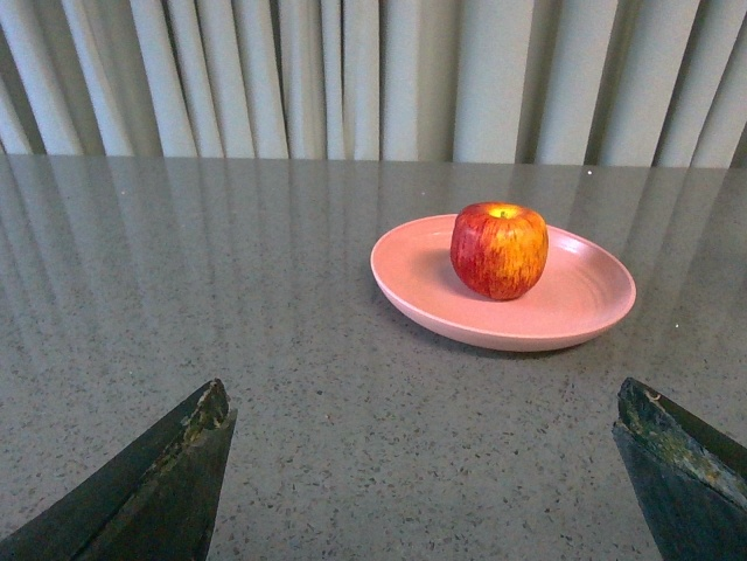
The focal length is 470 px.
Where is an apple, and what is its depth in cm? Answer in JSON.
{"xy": [498, 239], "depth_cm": 31.7}
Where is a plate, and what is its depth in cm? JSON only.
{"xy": [585, 291], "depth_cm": 35.8}
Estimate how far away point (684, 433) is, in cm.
7.9
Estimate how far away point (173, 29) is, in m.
0.621
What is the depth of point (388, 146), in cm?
71.4
